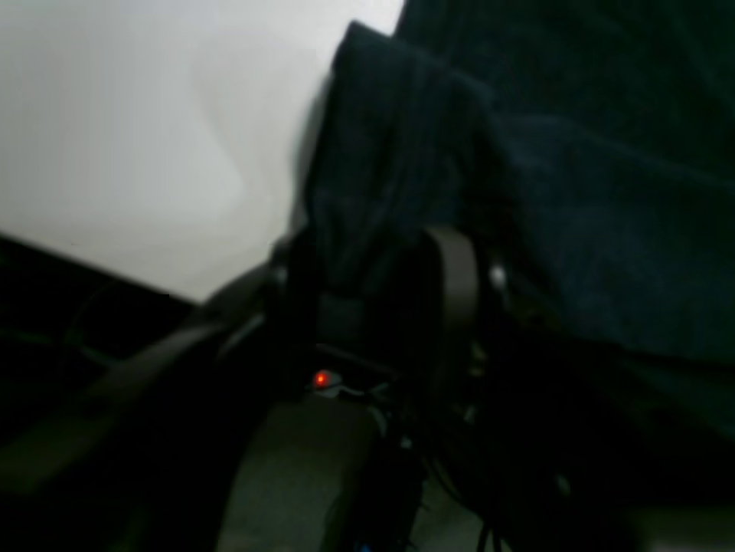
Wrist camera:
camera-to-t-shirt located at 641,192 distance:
14.1 centimeters
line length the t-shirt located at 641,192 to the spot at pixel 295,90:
11.9 centimeters
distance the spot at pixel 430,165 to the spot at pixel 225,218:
5.7 centimeters
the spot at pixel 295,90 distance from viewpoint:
11.6 centimeters
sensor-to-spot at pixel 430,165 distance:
11.5 centimeters
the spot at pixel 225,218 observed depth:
11.2 centimeters
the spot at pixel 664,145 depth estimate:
14.8 centimeters
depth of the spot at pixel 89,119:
10.6 centimeters
